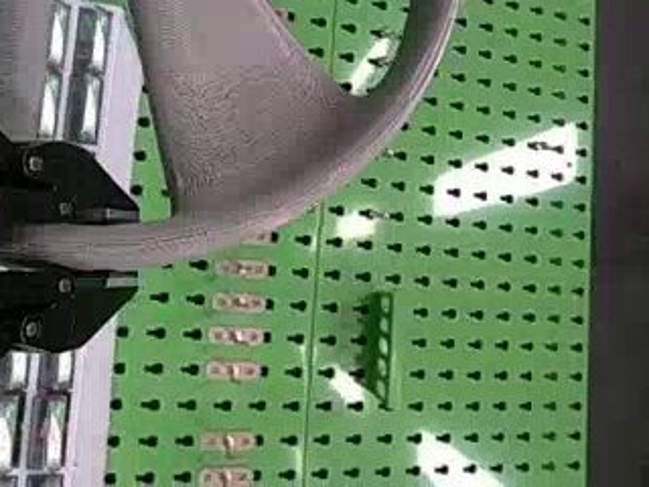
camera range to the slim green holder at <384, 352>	636 mm
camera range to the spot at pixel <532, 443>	731 mm
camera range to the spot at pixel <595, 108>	871 mm
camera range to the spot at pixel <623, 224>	879 mm
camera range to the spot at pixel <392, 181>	704 mm
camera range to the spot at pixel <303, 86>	164 mm
